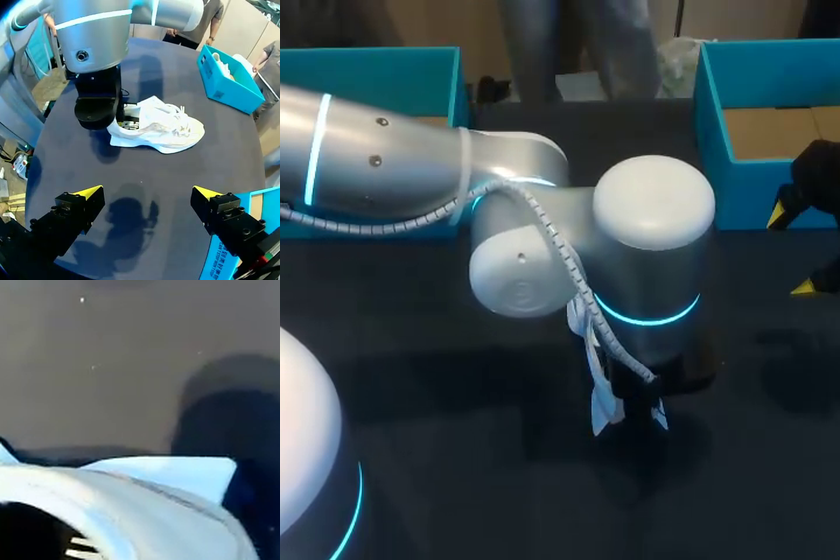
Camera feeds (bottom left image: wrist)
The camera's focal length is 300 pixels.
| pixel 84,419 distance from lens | 168 mm |
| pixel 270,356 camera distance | 141 mm |
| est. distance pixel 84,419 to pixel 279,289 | 131 mm |
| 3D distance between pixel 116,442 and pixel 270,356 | 92 mm |
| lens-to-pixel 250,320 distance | 147 mm |
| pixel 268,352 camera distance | 142 mm |
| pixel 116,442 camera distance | 160 mm |
